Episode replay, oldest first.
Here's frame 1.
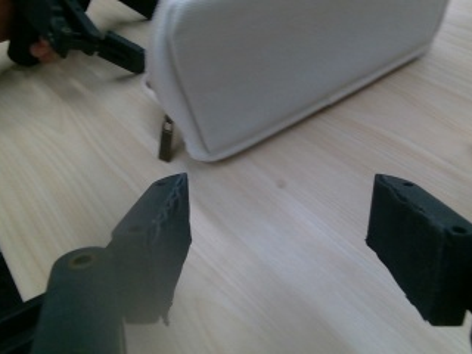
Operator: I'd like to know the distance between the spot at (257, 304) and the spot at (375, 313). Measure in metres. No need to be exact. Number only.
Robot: 0.06
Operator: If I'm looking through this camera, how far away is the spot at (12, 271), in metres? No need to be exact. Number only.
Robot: 0.20
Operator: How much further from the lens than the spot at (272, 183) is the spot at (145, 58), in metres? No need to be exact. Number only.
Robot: 0.07
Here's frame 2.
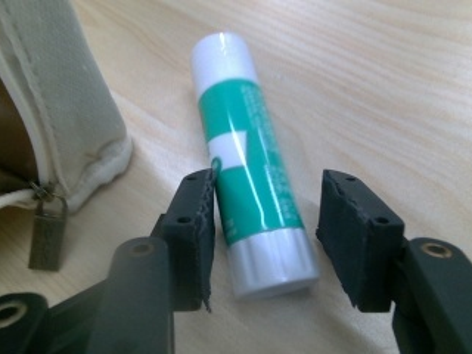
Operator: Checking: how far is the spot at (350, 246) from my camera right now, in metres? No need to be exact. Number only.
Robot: 0.08
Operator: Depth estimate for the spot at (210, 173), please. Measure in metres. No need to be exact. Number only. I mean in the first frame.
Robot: 0.21
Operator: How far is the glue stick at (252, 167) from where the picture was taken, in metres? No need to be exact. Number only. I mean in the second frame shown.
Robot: 0.10
